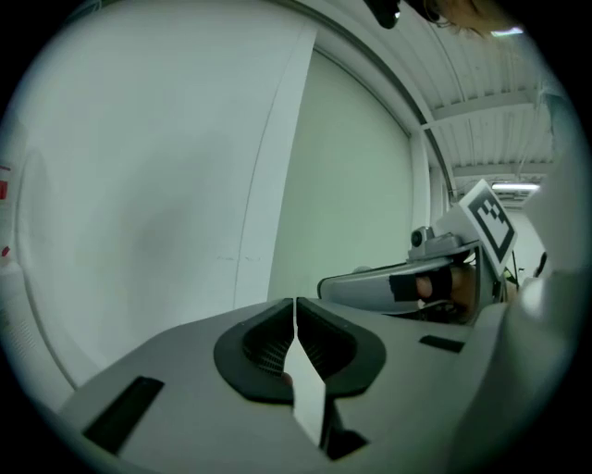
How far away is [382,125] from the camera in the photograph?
0.92 m

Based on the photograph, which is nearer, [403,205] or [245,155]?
[245,155]

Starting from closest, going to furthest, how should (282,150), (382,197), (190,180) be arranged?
(190,180) → (282,150) → (382,197)

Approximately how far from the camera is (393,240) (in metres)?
1.04

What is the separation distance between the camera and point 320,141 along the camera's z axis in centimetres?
60.7

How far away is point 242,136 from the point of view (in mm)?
320

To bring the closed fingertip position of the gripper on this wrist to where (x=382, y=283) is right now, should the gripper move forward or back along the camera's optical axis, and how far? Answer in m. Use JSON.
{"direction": "back", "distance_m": 0.020}

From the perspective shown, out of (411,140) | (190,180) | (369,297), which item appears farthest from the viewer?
(411,140)

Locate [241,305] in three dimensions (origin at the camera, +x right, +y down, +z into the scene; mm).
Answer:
(-149, 197, 350)

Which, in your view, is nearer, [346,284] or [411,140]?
[346,284]

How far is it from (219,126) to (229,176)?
5.88 inches

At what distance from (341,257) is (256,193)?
55.3 cm

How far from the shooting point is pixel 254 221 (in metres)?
0.36

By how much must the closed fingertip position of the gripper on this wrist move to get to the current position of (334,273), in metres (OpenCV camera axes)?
(0.194, 0.144, 0.583)

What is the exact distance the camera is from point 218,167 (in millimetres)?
302

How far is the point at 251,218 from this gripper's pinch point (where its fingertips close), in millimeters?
289

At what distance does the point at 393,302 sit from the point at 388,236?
1111 mm

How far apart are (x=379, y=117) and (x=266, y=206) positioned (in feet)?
4.55

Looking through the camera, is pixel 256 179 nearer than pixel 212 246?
No

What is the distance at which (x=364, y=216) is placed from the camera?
796 millimetres

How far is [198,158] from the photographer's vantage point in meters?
0.28

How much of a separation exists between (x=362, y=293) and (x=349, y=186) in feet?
2.40

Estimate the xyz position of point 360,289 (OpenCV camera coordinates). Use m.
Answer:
(0.051, 0.043, 0.101)

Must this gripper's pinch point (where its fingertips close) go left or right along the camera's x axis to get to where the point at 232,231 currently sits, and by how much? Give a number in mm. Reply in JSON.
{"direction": "left", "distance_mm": 165}

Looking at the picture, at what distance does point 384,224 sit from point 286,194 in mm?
798

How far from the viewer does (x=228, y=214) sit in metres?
0.33

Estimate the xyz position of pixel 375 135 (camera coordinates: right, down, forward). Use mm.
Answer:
(611, -768, 849)
